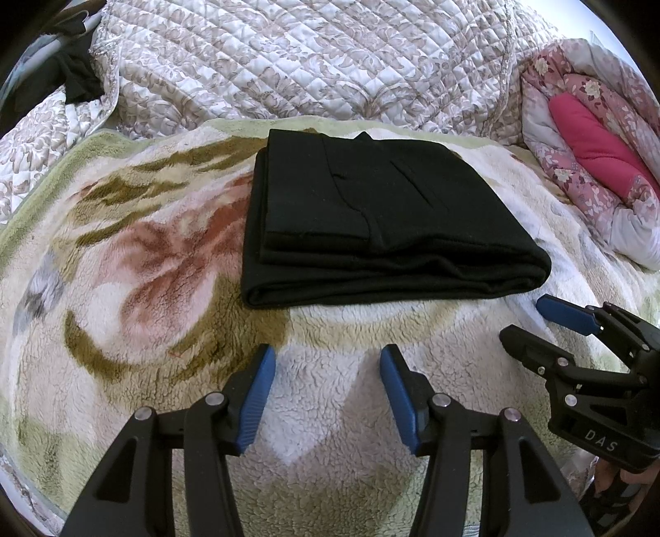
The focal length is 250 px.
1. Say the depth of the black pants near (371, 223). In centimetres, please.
12.4 cm
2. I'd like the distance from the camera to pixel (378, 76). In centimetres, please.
31.2 cm
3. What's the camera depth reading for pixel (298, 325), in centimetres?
13.0 cm
